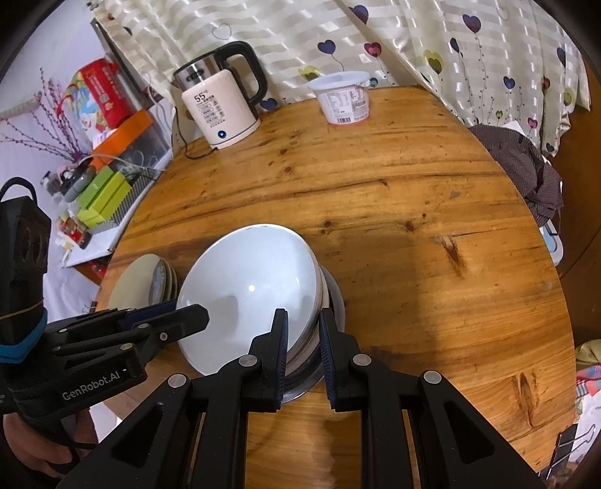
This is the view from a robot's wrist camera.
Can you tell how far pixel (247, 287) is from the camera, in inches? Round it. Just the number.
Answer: 7
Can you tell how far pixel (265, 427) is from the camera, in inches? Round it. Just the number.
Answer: 6
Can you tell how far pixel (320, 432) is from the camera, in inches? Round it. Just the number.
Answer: 6
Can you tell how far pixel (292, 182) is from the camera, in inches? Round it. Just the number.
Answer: 13
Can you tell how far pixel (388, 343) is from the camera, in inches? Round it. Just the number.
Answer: 6
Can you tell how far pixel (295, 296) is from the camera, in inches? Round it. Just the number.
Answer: 6
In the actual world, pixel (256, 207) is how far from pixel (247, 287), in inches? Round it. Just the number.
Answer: 6
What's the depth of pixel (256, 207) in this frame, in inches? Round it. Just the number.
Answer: 12
